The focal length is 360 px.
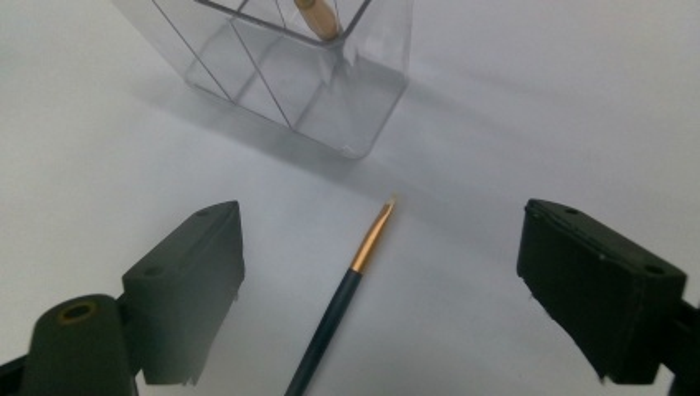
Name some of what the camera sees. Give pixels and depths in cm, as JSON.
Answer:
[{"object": "loose paintbrush", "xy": [347, 289], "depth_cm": 16.1}]

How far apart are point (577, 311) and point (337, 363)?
0.106 metres

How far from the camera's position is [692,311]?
2.47 inches

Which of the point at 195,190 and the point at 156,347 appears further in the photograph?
the point at 195,190

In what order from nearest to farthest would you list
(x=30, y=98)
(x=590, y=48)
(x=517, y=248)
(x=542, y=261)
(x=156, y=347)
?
(x=156, y=347) < (x=542, y=261) < (x=517, y=248) < (x=590, y=48) < (x=30, y=98)

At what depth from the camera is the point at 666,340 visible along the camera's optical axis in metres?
0.065

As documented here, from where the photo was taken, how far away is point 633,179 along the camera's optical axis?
0.163m

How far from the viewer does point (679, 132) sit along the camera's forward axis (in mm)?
167

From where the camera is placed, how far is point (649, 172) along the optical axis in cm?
16.3

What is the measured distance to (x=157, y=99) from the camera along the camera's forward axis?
212 millimetres

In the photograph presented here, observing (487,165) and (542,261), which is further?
(487,165)

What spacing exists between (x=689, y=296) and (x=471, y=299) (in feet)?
0.285

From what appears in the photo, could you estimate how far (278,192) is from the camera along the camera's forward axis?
0.603 ft

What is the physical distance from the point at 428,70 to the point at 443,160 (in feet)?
0.177

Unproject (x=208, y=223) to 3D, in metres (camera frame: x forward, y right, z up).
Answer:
(0.084, -0.033, -0.006)

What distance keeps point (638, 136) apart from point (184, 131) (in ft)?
0.767

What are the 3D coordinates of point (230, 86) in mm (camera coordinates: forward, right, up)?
(180, -60, 56)

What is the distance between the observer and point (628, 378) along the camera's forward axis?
0.223ft
